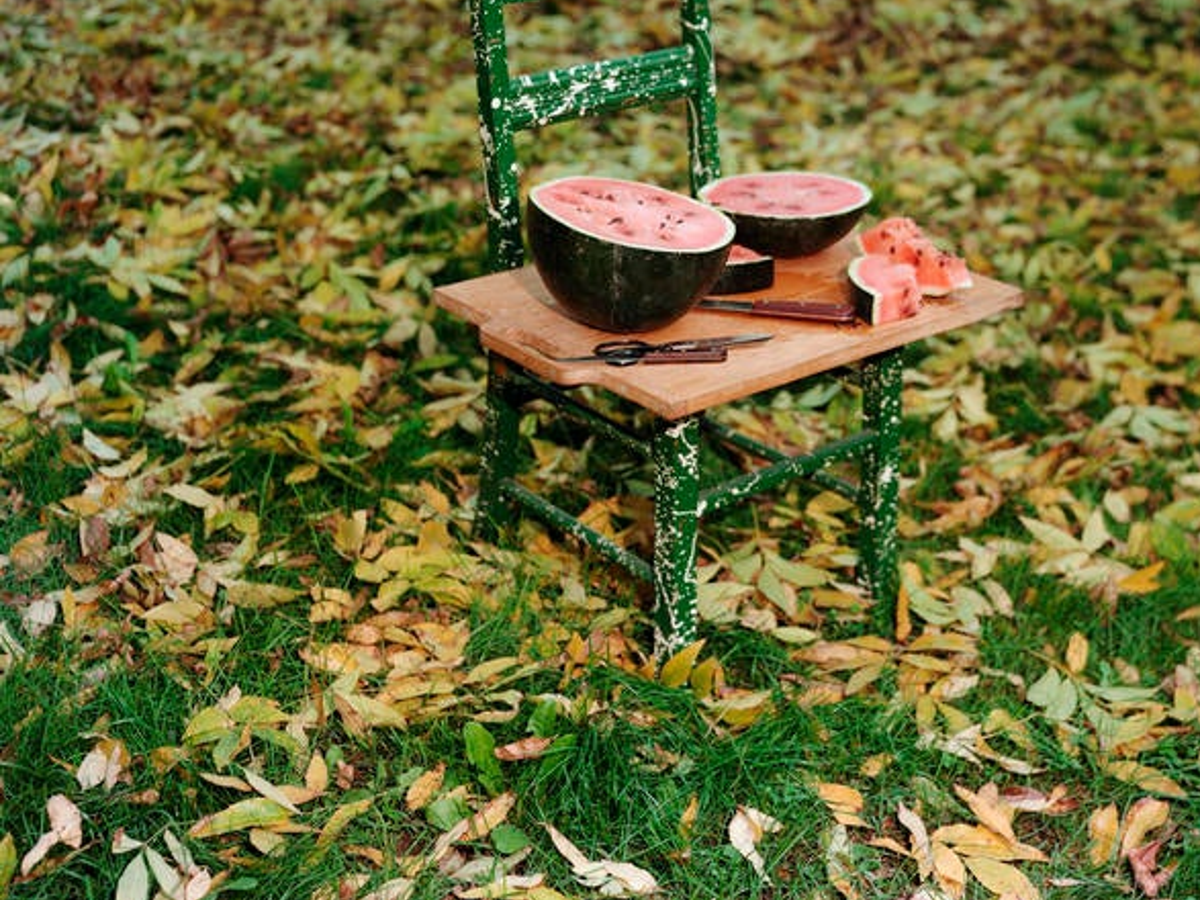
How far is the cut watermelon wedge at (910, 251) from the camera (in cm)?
294.3
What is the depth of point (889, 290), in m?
2.828
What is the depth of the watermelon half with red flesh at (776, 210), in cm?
303.9
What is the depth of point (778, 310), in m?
2.809
